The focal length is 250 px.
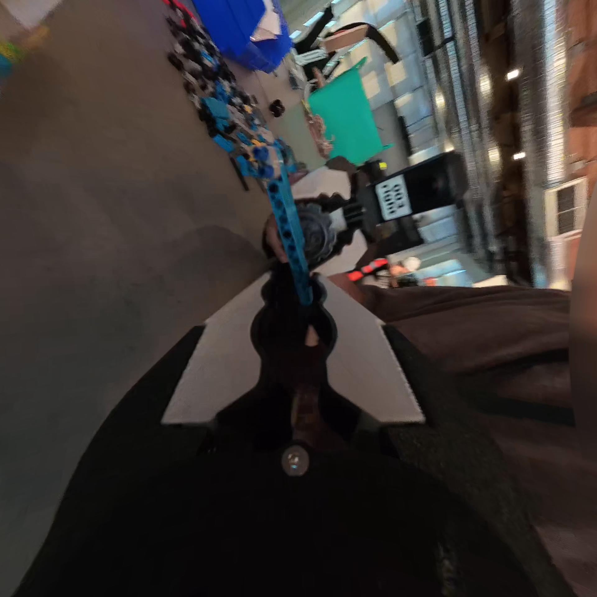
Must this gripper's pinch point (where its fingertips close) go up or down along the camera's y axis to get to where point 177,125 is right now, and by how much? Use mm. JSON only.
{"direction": "up", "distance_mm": 170}

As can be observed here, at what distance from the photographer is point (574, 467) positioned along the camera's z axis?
210mm

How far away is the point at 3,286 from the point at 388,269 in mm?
4036

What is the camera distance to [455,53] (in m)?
4.206

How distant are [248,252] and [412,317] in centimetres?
27.7

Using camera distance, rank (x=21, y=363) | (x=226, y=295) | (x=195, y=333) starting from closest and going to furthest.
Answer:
(x=195, y=333)
(x=21, y=363)
(x=226, y=295)

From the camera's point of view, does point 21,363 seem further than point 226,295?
No

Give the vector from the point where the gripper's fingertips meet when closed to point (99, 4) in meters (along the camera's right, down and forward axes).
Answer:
(-0.176, -0.246, 0.069)

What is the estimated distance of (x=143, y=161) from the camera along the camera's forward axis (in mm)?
212

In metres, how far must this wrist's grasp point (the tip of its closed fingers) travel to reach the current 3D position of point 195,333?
0.078

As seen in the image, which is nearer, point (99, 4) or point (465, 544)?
point (465, 544)

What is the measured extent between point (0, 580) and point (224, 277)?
21.2cm

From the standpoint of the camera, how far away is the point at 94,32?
0.679 feet

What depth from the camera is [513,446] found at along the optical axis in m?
0.231

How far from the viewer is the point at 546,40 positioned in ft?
7.741

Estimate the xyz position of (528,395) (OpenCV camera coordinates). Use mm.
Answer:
(240, 101, 262)

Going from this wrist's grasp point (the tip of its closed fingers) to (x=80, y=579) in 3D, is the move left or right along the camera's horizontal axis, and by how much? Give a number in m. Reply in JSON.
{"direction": "left", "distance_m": 0.033}

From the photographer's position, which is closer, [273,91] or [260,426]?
[260,426]

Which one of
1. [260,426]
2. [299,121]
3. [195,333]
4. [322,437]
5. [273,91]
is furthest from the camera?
[299,121]

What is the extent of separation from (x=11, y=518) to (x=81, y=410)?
4.1 centimetres

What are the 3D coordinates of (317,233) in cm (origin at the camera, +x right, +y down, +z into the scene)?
(1.2, -4.2, 16.0)

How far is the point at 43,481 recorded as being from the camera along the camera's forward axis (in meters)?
0.109

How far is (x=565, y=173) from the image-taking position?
2.843 meters

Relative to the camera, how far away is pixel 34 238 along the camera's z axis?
0.432 feet

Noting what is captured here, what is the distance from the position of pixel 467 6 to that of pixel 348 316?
582.7 centimetres

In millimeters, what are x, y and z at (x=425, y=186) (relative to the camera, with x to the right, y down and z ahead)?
(118, -104, 233)

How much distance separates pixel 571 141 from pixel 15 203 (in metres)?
5.021
